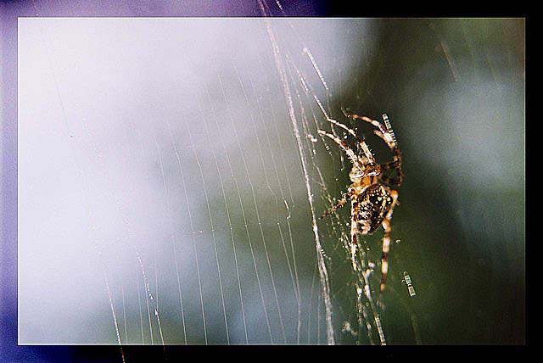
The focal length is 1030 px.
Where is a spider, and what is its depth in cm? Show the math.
Position in the image: (369, 188)
Opposite edges: (366, 117), (381, 292)
Size in the image = √((381 − 366)² + (292 − 117)²) = 176 px
Real size ≈ 3.2 cm
Distance = focal length × real size / size in the image = 1030 × 3.2 / 176 = 18.7 cm
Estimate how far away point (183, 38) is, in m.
0.199
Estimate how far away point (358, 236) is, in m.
0.192
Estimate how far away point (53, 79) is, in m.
0.192
